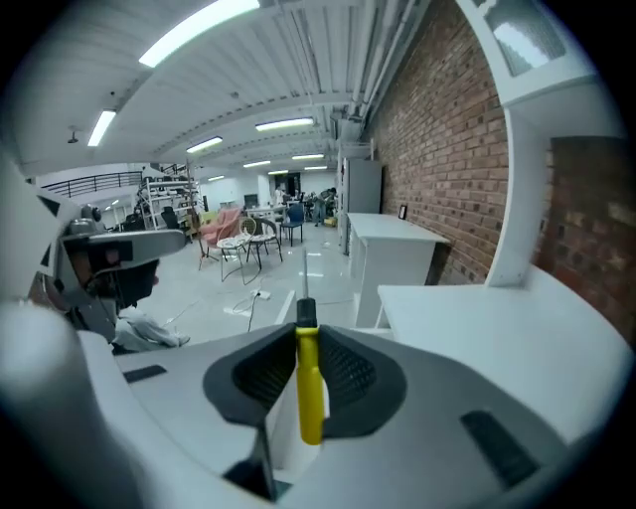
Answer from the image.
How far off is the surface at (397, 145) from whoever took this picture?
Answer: about 4.8ft
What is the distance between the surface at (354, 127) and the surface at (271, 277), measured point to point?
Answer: about 12.0ft
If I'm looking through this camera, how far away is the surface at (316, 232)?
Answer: about 13.2ft
